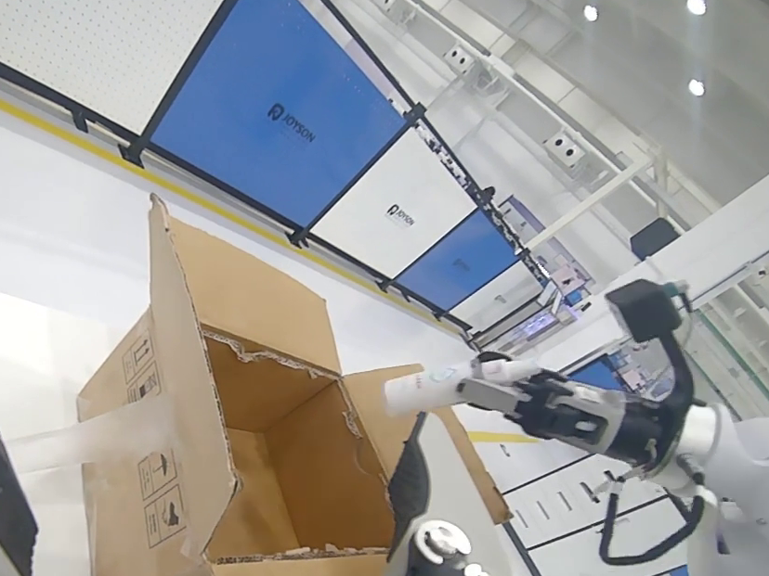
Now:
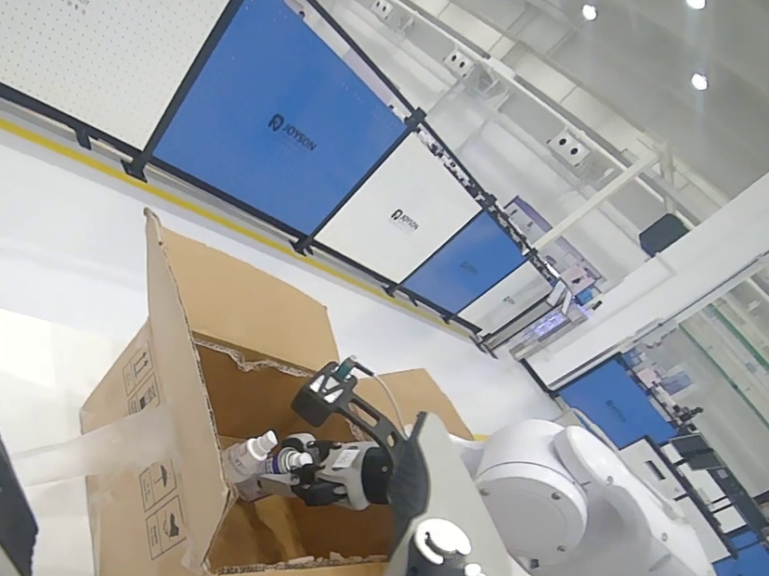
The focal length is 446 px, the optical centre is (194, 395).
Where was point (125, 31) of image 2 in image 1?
[126, 12]
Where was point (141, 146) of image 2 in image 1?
[139, 130]
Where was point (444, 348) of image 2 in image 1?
[435, 344]
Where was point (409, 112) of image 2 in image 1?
[408, 107]
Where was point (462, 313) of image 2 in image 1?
[454, 310]
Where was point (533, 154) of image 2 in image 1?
[529, 154]
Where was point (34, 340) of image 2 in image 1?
[31, 325]
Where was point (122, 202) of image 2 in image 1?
[118, 187]
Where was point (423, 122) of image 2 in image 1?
[422, 118]
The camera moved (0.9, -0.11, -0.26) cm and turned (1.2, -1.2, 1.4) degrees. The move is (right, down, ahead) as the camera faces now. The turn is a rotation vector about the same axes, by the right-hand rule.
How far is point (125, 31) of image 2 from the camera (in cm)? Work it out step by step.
Match in image 1: (126, 12)
Lens distortion: too large to triangulate
Depth ~ 185.1 cm
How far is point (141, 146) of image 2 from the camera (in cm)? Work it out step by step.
Match in image 1: (139, 130)
Lens distortion: small
Without the rotation = (139, 130) rotated by (-1.2, 1.2, -1.4) degrees = (143, 144)
Parallax in x = 143 - 141 = 2 px, too small to triangulate
Depth ~ 229.3 cm
